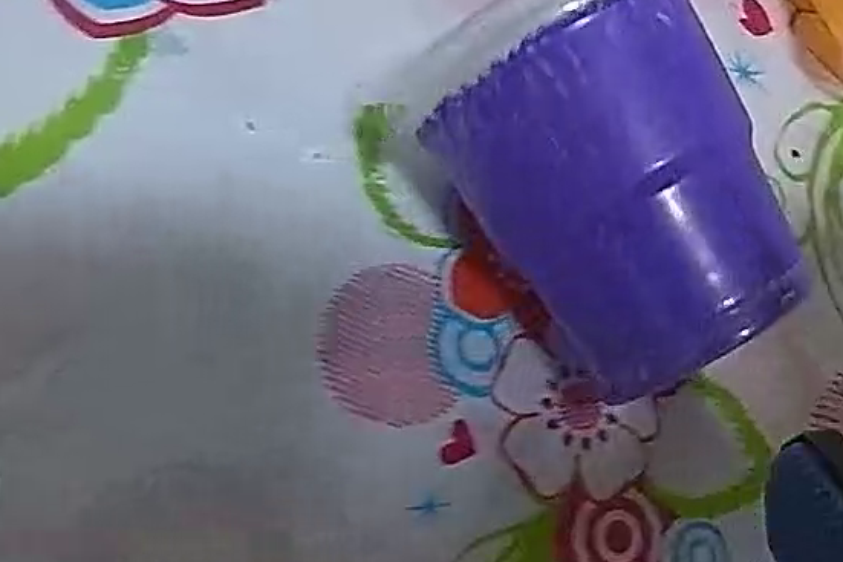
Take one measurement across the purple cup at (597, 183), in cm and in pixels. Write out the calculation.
Actual size: about 6.1 cm
Opposite edges: (492, 250), (738, 95)
Size in the image = sqrt((738 - 492)^2 + (250 - 95)^2) = 291 px
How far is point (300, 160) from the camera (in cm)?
22.5
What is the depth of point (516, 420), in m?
0.200
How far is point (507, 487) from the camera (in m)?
0.191
